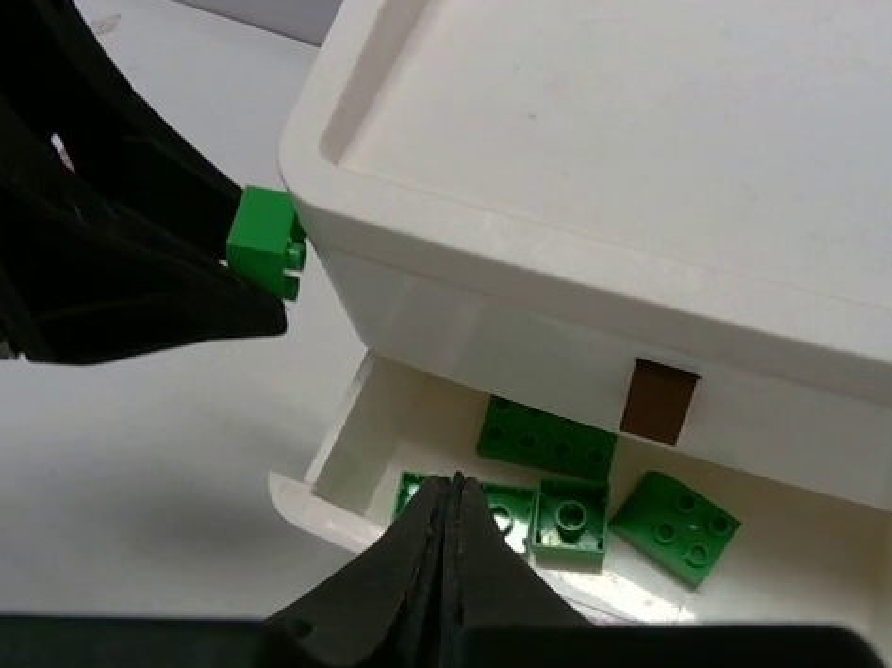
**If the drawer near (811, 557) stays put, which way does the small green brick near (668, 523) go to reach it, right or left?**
Right

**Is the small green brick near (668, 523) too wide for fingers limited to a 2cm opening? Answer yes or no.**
Yes

